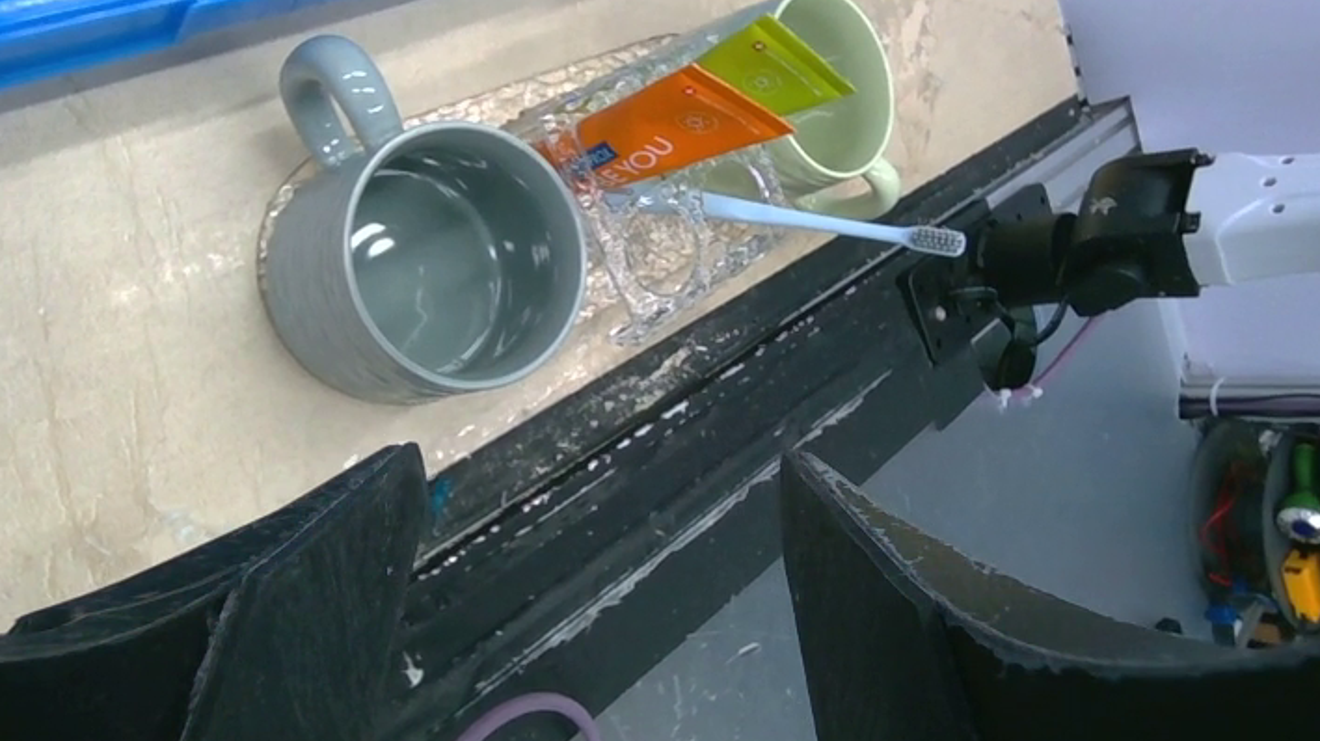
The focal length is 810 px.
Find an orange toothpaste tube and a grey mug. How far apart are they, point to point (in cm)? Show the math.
Orange toothpaste tube: at (686, 120), depth: about 27.0 cm
Grey mug: at (423, 269), depth: about 33.9 cm
Gap in the image plane: about 11.6 cm
Depth gap = 33.9 - 27.0 = 6.9 cm
Distance = sqrt(gap in the image plane^2 + depth gap^2) = sqrt(11.6^2 + 6.9^2) = 13.5 cm
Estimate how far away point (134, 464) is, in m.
0.29
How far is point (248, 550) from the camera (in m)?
0.09
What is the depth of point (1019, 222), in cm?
56.2
